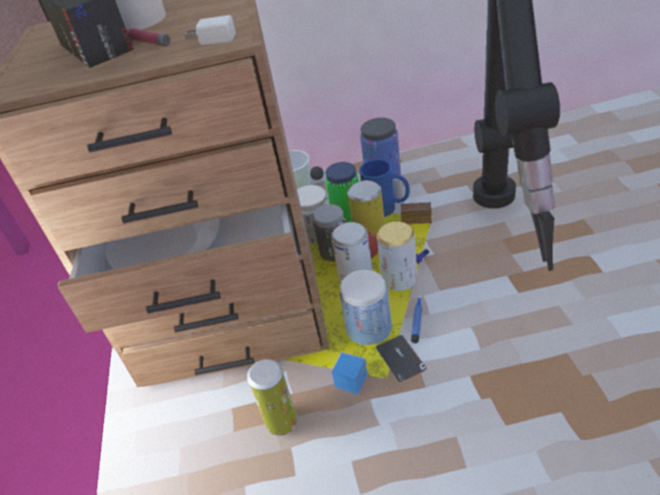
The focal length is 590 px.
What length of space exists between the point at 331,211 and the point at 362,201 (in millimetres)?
64

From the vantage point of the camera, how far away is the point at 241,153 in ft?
2.493

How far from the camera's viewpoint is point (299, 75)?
1.517 m

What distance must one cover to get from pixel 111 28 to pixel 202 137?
17.1cm

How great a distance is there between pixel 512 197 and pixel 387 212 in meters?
0.258

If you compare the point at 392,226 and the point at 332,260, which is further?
the point at 332,260

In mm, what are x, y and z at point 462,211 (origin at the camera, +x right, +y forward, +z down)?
(280, 1282, -76)

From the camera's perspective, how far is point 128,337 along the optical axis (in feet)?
3.094

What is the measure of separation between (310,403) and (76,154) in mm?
532

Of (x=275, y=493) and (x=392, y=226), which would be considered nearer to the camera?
(x=275, y=493)

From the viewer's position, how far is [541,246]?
1.010 meters

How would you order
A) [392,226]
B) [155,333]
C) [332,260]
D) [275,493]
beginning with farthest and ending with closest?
[332,260], [392,226], [155,333], [275,493]

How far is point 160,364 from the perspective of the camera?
99.7 centimetres

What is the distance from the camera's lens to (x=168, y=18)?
31.93 inches

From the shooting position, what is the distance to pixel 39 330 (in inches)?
88.66

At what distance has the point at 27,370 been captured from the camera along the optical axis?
2102 millimetres

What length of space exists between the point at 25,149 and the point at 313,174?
79.4 centimetres

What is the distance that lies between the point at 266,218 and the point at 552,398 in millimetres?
523

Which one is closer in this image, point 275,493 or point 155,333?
point 275,493

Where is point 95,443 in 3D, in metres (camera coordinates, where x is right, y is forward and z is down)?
(-0.741, 1.833, 0.620)

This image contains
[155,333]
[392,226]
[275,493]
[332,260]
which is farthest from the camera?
[332,260]

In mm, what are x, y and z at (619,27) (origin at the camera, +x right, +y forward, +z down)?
(764, 1626, -581)

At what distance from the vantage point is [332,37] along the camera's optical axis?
147.5 cm
